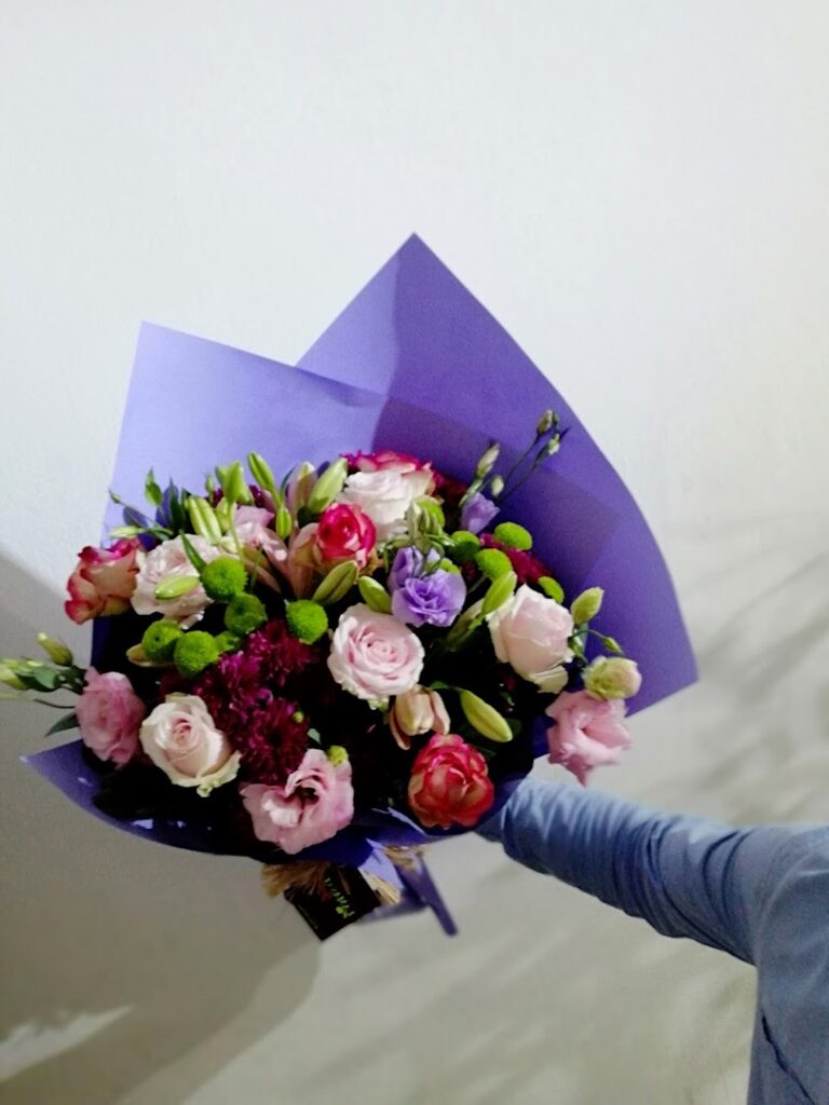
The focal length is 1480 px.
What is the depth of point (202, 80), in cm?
147.1
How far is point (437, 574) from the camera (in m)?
1.043
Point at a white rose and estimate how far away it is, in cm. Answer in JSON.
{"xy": [533, 638], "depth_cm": 105.2}
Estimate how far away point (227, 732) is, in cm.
102.8
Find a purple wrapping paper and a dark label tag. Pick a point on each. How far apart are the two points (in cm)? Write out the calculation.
Purple wrapping paper: pixel (415, 408), depth ≈ 122.4 cm
Dark label tag: pixel (335, 901), depth ≈ 121.0 cm
Gap across the image ≈ 41.0 cm
Depth gap = 122.4 − 121.0 = 1.4 cm
Straight-line distance = √(gap across the image² + depth gap²) = √(41.0² + 1.4²) = 41.0 cm
